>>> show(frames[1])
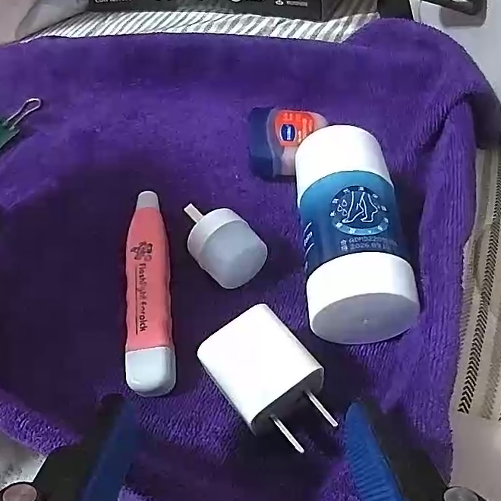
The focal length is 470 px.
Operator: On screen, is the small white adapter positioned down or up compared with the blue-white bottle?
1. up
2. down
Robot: 2
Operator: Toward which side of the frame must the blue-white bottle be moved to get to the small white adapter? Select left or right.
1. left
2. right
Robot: 1
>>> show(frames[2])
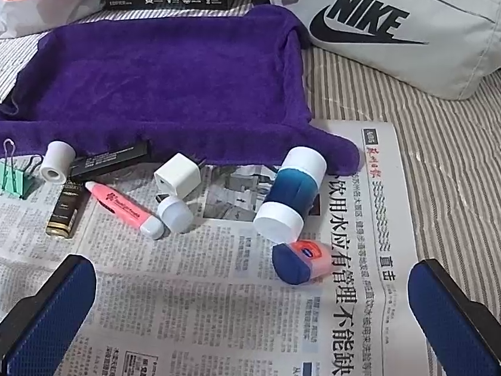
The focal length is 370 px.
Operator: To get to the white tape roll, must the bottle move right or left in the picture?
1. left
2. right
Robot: 1
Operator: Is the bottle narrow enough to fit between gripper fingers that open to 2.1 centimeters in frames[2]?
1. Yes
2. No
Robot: 2
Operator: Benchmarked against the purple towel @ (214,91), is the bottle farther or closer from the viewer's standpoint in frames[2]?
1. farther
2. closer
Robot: 2
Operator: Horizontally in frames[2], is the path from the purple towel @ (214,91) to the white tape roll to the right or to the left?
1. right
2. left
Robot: 2
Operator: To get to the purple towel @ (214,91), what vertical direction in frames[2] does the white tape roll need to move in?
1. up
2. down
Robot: 1
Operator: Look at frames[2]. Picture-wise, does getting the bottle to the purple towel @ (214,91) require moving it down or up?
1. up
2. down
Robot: 1
